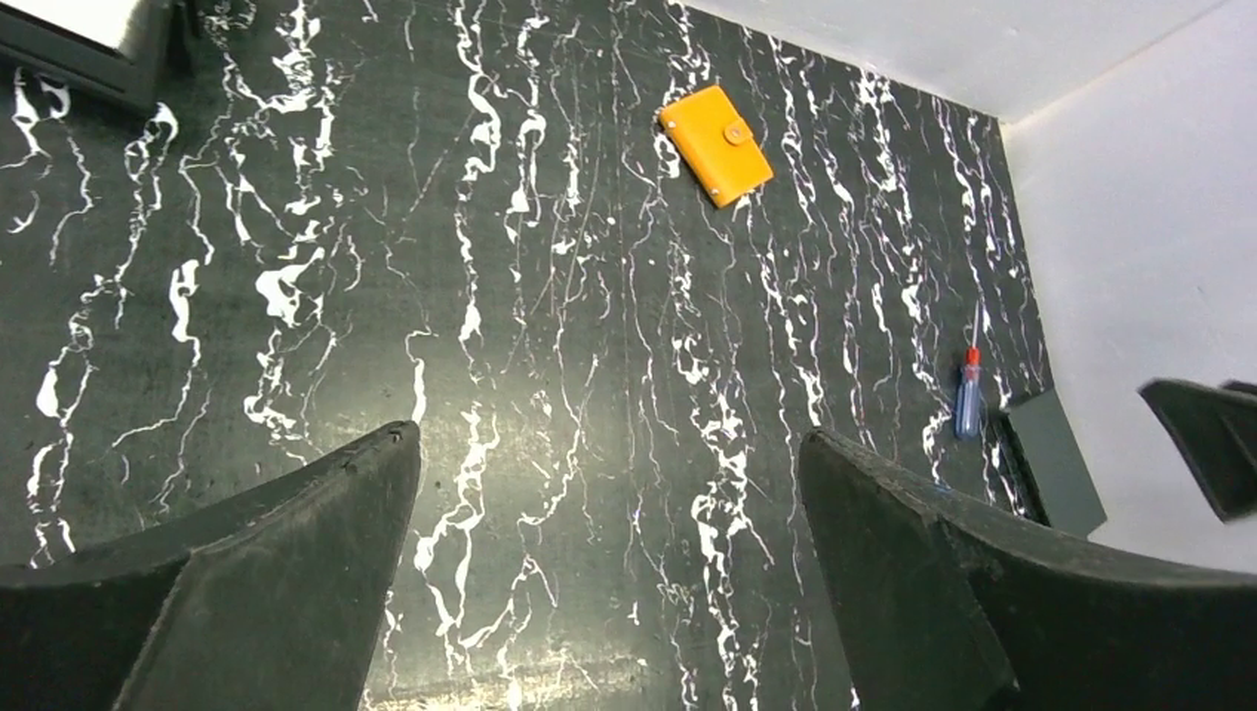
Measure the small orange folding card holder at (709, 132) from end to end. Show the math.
Real size ≈ 10.3 cm
Edges: (685, 96), (748, 190)
Size in pixels = sqrt((748 - 685)^2 + (190 - 96)^2) = 113 px
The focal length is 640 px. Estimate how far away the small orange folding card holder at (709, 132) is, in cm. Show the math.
Distance from the camera = focal length * real size / size in pixels = 640 * 10.3 / 113 = 58.3 cm
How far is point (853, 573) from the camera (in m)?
0.12
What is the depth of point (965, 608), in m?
0.08
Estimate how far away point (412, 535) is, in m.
0.41
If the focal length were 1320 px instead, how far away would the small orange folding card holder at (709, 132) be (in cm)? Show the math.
Distance from the camera = focal length * real size / size in pixels = 1320 * 10.3 / 113 = 120.3 cm
